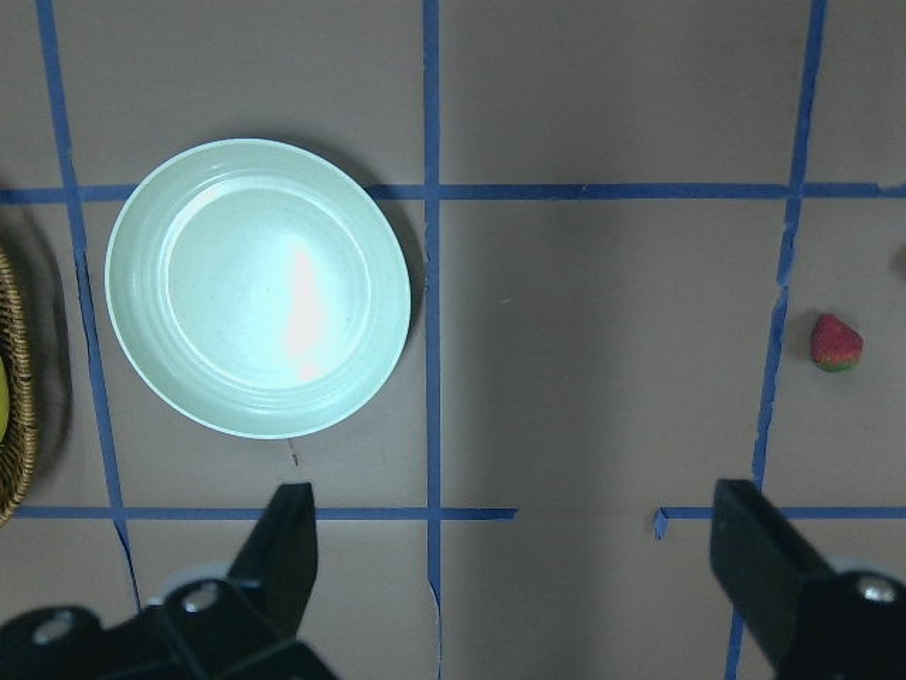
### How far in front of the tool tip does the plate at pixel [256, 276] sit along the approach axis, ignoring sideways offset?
Measured along the approach axis, the fingertips are short of the plate by 29.2 cm.

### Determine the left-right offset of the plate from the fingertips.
The off-center distance of the plate from the gripper centerline is 15.7 cm to the left.

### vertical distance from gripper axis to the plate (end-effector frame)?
Seen from the wrist camera, the plate sits off the gripper axis vertically, at 1.9 cm up.

